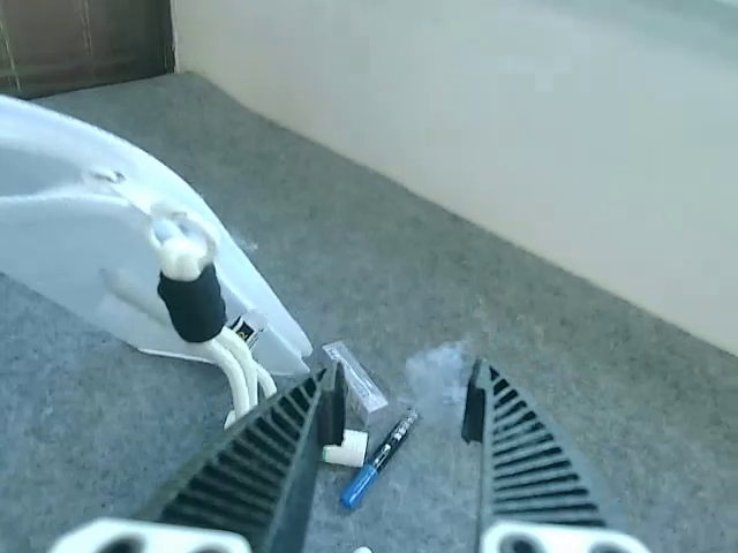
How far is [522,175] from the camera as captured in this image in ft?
1.59

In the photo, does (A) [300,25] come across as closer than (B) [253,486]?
No

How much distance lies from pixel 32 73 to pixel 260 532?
0.72m

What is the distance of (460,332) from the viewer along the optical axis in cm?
40.4

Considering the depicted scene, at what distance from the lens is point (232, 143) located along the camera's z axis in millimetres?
580

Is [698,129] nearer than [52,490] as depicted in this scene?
No

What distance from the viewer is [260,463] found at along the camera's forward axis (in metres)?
0.09

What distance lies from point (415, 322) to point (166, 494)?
32.7cm

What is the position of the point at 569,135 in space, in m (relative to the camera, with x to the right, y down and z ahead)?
(0.158, -0.121, 0.444)

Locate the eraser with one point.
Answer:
[352, 375]

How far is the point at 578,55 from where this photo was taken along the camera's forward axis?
0.41 m

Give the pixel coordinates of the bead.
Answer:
(189, 302)

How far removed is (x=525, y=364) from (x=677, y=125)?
8.41 inches

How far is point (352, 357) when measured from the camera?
364 millimetres

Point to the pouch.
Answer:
(92,252)

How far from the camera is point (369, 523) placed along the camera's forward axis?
277 millimetres

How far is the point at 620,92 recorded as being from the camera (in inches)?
15.95

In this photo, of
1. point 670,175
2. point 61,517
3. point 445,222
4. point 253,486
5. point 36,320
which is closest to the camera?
point 253,486

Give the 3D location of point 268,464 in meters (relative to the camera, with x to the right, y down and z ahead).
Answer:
(-0.020, 0.033, 0.092)

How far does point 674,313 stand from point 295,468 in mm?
455

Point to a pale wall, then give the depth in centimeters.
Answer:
(519, 137), 47.1 centimeters

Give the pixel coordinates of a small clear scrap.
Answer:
(439, 368)

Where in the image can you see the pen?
(376, 462)
